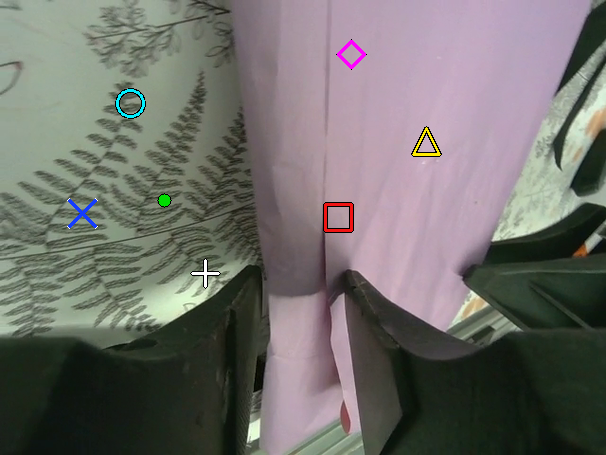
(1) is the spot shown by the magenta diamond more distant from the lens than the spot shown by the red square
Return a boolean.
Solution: false
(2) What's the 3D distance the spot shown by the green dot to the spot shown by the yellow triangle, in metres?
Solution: 0.131 metres
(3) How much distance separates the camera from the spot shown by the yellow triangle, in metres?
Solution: 0.187 metres
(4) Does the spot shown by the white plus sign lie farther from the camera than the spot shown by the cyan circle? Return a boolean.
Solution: true
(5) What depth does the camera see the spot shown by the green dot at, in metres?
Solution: 0.125 metres
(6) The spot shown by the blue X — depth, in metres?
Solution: 0.110 metres
